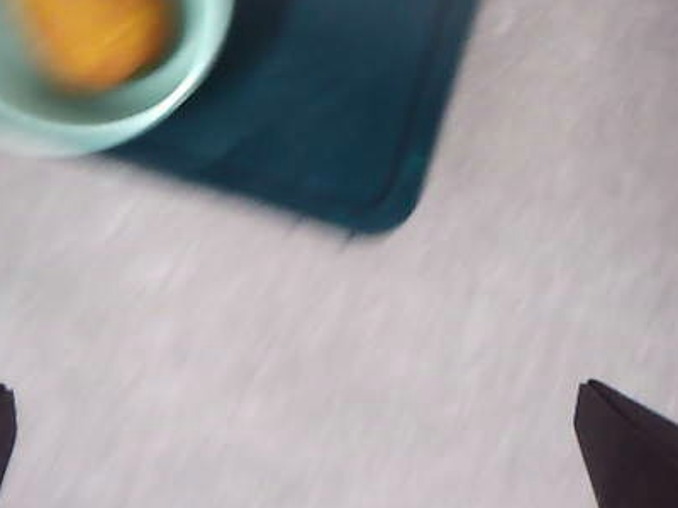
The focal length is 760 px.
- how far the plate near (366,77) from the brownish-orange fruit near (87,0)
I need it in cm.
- The distance of the plate near (366,77) from the brownish-orange fruit near (87,0) is about 12.1 cm.
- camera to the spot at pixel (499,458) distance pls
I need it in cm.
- In camera coordinates, the spot at pixel (499,458) has a depth of 33.8 cm.
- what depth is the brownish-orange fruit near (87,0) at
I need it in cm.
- Seen from the camera, the brownish-orange fruit near (87,0) lies at a depth of 29.6 cm.
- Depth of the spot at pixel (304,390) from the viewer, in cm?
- The camera's distance to the spot at pixel (304,390) comes out to 34.1 cm.
